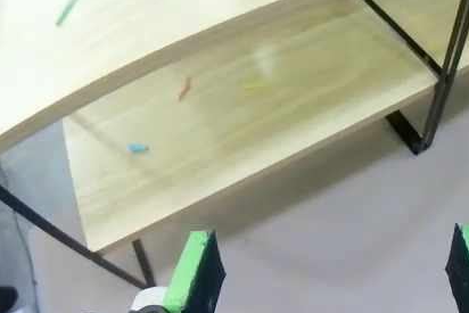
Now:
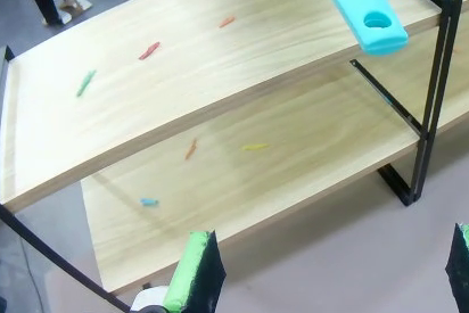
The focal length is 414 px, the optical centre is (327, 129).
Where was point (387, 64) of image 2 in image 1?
[401, 0]
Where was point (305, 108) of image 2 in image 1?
[311, 45]
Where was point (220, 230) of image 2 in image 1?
[217, 178]
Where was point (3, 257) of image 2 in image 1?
out of view
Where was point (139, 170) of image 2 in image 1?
[127, 113]
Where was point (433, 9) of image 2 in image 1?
out of view
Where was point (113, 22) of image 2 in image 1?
out of view
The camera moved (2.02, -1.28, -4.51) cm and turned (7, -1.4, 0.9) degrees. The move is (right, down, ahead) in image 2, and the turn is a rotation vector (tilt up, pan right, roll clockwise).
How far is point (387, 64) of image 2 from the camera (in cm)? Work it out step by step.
Same point in image 1: (401, 0)
Lens distortion: too large to triangulate
Depth ≈ 56.9 cm
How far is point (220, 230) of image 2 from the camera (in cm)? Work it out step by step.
Same point in image 1: (217, 178)
Lens distortion: too large to triangulate
Depth ≈ 41.6 cm
